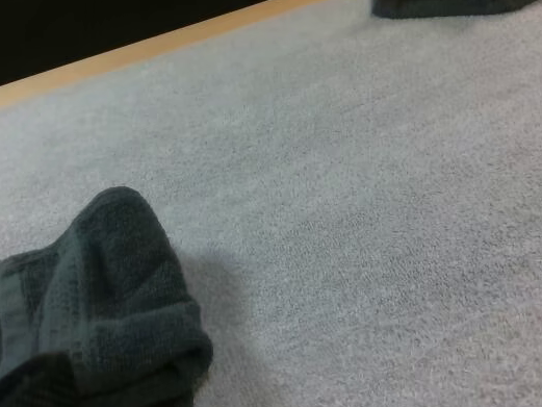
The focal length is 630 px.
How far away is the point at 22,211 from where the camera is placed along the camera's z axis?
0.495 meters

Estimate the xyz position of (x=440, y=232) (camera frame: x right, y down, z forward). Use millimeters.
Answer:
(108, 19, 403)

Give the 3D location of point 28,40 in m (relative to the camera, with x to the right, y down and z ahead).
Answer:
(-0.272, -0.183, 0.735)

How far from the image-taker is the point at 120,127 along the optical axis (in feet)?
1.824

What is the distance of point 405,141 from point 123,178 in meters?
0.220

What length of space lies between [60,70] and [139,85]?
0.338ft

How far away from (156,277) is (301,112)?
8.80 inches

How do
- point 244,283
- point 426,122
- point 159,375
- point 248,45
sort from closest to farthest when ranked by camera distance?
point 159,375, point 244,283, point 426,122, point 248,45

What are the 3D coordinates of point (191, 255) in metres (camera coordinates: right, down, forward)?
(-0.053, 0.035, 0.427)

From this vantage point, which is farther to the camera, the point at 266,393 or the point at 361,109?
the point at 361,109

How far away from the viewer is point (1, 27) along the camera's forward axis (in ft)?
2.485

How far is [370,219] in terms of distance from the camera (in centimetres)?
42.3

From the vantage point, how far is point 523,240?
15.16 inches

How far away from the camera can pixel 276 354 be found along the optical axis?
1.171 ft

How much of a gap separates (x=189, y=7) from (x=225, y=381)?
51.2 cm

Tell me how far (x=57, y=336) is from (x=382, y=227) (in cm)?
21.0

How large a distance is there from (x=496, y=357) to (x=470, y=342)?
1.5cm

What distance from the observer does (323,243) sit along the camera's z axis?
414 millimetres

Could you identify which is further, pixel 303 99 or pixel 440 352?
pixel 303 99

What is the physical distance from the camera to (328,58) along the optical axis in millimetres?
577

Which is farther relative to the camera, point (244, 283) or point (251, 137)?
point (251, 137)

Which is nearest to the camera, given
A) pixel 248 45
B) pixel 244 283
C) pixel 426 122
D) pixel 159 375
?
pixel 159 375

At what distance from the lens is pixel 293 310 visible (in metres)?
0.378
